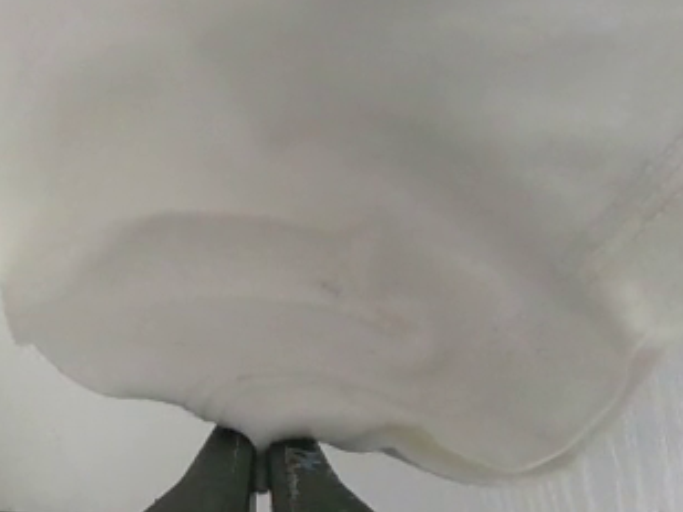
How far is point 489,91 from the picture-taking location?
14.9cm

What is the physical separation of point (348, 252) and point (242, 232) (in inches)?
0.90

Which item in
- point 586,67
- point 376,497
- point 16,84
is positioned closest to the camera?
point 586,67

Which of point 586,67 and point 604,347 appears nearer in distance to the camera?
point 586,67

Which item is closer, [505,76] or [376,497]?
[505,76]

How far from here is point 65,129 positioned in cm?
18.6

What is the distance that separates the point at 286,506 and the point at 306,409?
44mm

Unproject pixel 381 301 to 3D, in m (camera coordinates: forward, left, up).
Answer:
(0.167, -0.007, -0.009)

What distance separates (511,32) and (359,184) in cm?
4.0

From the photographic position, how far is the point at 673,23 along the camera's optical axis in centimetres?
13.4

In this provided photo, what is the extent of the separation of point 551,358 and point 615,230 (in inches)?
1.11

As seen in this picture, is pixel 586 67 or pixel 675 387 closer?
pixel 586 67

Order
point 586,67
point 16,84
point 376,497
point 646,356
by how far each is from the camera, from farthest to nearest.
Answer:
point 376,497, point 16,84, point 646,356, point 586,67

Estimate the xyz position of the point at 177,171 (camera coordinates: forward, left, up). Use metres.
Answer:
(0.180, 0.034, 0.018)

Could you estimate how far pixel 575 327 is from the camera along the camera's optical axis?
0.164 metres

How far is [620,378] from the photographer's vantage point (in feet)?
0.547

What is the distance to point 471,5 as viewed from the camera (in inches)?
5.63

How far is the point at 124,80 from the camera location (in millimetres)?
175

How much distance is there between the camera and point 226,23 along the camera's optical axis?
0.527 ft

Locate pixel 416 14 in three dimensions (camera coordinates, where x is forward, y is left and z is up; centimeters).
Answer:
(14.7, -1.2, 3.9)

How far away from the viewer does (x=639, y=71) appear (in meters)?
0.139

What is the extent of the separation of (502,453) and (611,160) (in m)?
0.063
